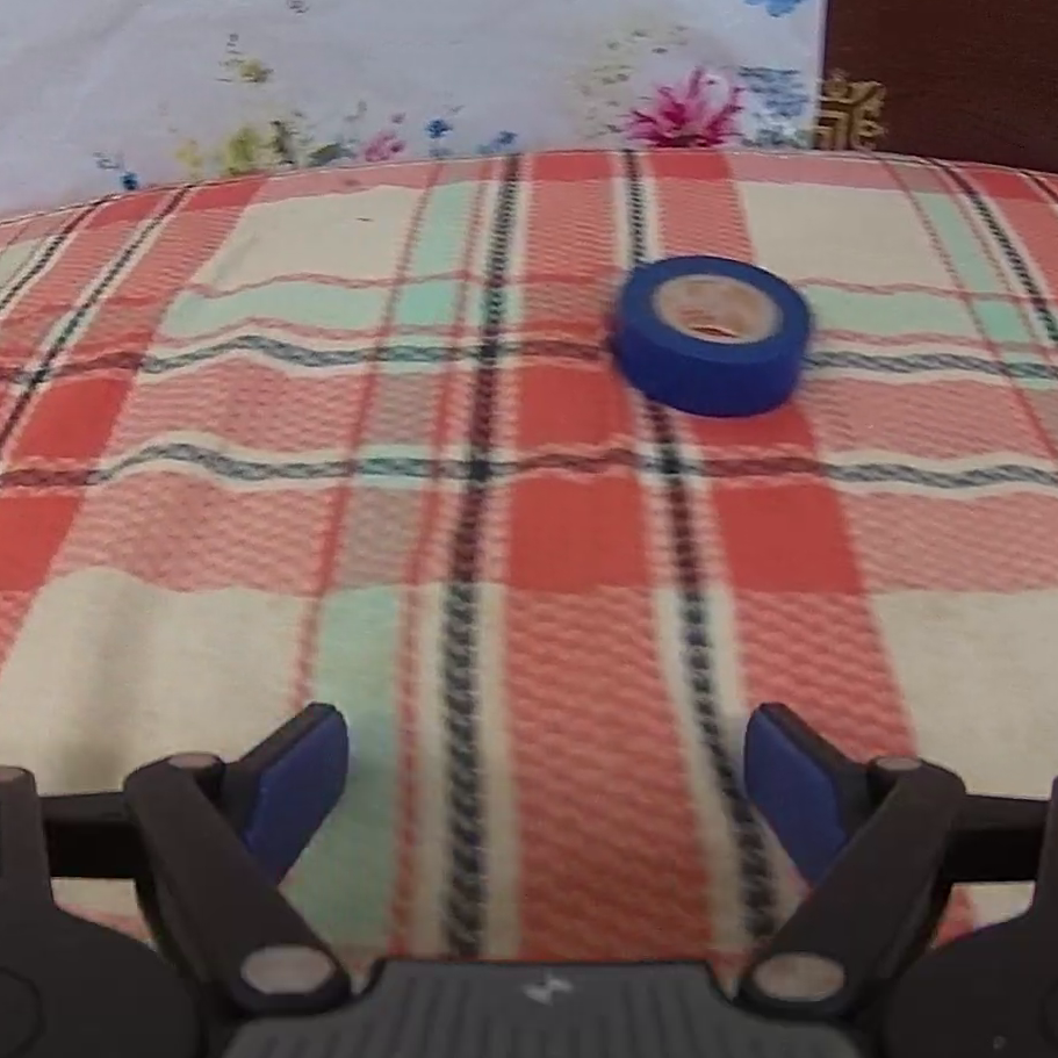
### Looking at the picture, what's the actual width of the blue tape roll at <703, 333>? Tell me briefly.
About 5.2cm.

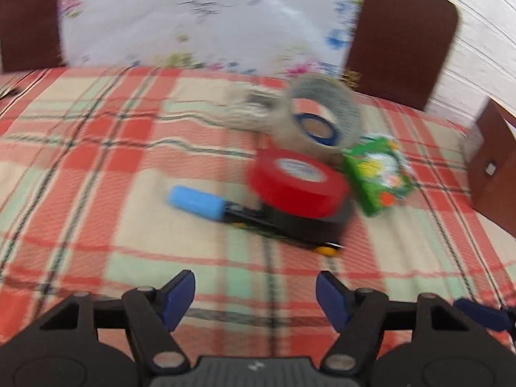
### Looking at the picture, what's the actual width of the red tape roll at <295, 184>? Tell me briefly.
About 6.6cm.

